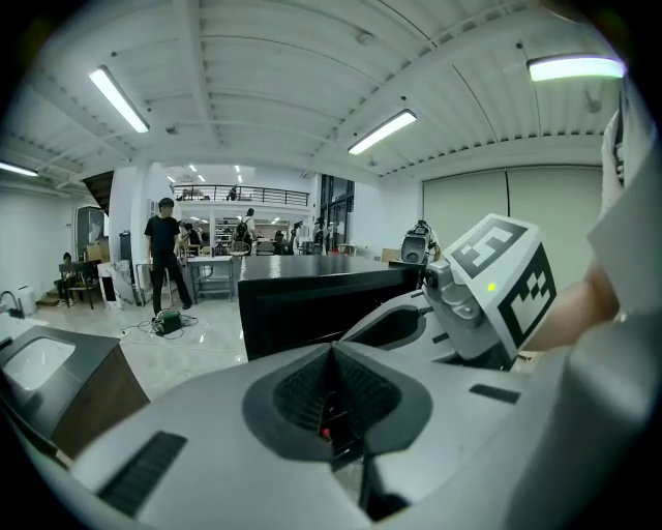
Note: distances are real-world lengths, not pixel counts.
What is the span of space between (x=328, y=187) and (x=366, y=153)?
222.0 cm

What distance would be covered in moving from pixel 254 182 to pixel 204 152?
2177mm

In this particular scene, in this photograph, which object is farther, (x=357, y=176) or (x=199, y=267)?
(x=357, y=176)

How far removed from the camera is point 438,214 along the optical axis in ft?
9.57

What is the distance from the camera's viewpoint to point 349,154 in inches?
114.92

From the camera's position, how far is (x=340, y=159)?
3.14 m

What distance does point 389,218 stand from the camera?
3.81m

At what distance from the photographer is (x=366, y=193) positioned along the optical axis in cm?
437.2

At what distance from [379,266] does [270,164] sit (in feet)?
12.25

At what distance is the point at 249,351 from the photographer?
19.2cm

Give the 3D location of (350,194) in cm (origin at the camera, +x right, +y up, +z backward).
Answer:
(64.7, 231.2, -483.6)

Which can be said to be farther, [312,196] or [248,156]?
[312,196]

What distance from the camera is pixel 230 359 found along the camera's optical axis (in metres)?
1.25

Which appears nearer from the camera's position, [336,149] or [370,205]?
[336,149]

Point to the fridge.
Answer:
[309,301]

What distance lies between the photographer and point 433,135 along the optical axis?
187.3cm

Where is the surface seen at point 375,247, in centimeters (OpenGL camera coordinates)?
(127.0, 46.4, -423.4)

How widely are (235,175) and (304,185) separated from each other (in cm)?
226.6
